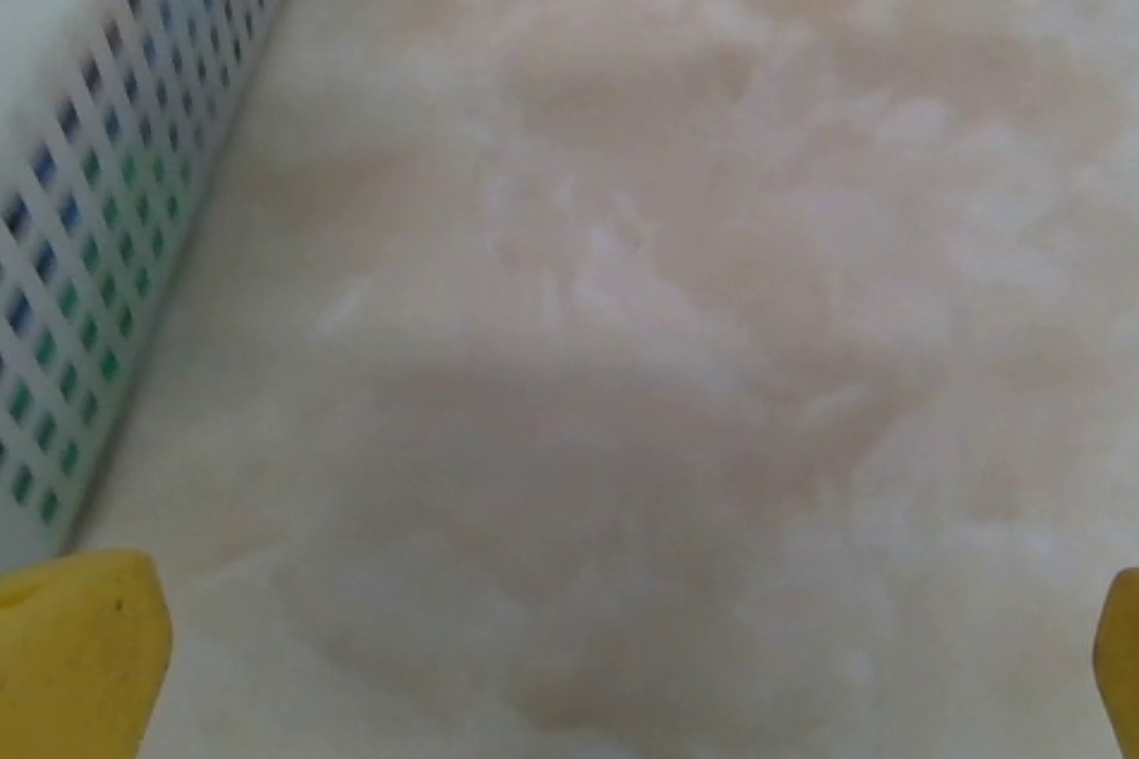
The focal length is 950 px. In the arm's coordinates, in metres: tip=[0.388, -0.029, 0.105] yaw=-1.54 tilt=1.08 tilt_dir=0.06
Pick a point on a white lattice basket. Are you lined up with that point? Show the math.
White lattice basket: at (44, 185)
Spot straight below the gripper: (654, 757)
Offset right in the image ~ -0.102 m
Offset up in the image ~ 0.076 m
Image right, in the arm's axes = (cos(yaw), sin(yaw)) = (cos(-1.54), sin(-1.54)) = (0.031, -1.000)
Image up, in the arm's axes = (-sin(yaw), cos(yaw)) = (1.000, 0.031)
Move = offset right * image right + offset up * image up = -0.102 * (0.031, -1.000) + 0.076 * (1.000, 0.031) = (0.073, 0.104) m
Goal = tip + move = (0.388, -0.029) + (0.073, 0.104) = (0.461, 0.075) m
Length of the move = sqrt(0.073**2 + 0.104**2) = 0.127 m
Lined up (within 0.02 m)? 0.127 >= 0.02, so no
